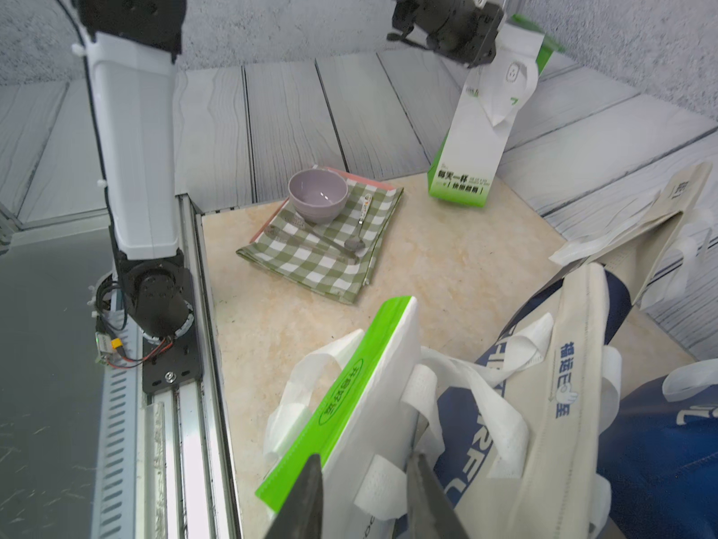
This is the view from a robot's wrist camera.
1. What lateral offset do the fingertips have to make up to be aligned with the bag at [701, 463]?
29.1 cm right
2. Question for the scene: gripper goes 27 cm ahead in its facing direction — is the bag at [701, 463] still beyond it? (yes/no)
no
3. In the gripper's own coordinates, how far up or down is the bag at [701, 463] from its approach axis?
15.8 cm down
